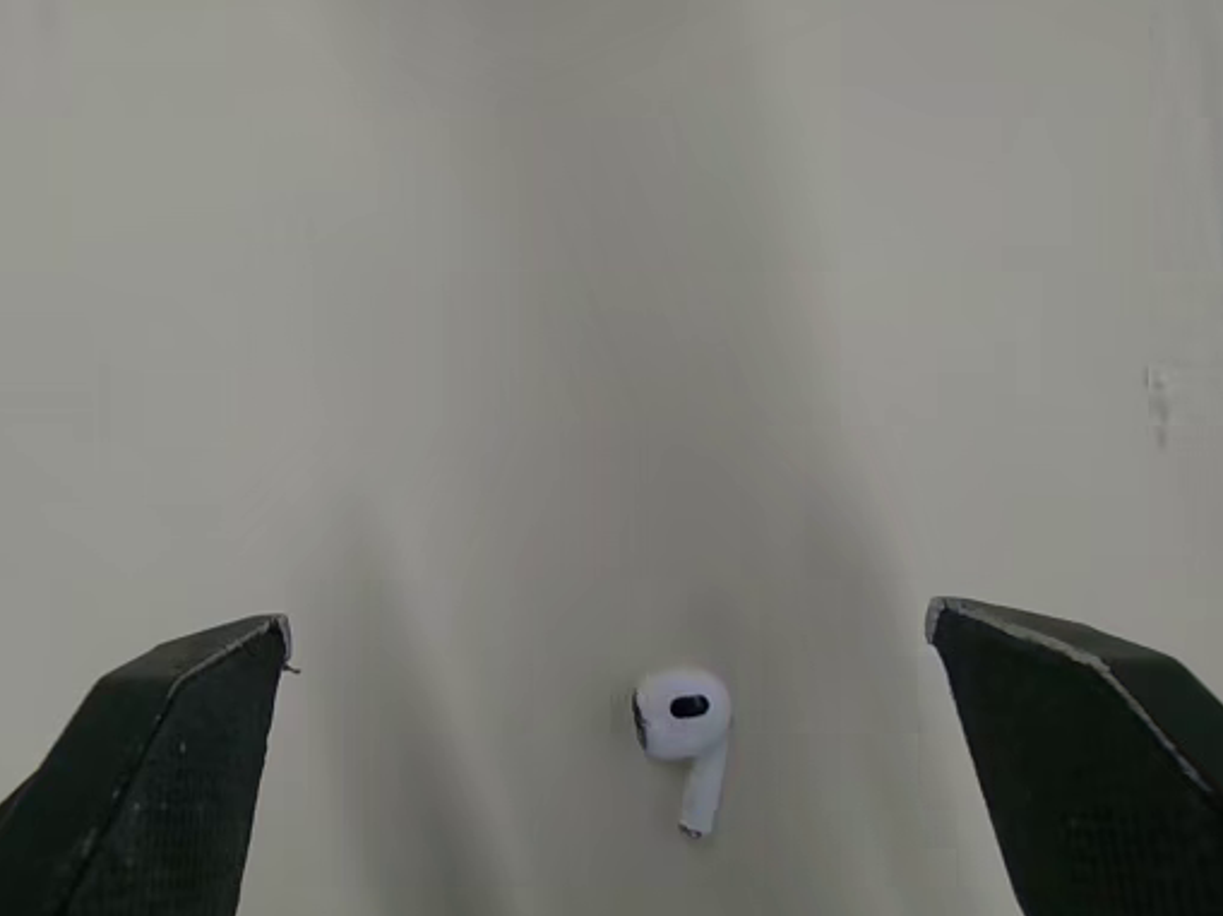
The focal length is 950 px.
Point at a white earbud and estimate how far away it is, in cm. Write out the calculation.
Location: (681, 708)
Edge pixels: (647, 753), (726, 753)
Size in pixels = 726 - 647 = 79 px
True size ≈ 1.3 cm
Distance from the camera = focal length × true size / size in pixels = 950 × 1.3 / 79 = 15.6 cm
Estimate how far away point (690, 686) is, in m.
0.147
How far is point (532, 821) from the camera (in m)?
0.155
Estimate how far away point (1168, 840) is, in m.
0.065
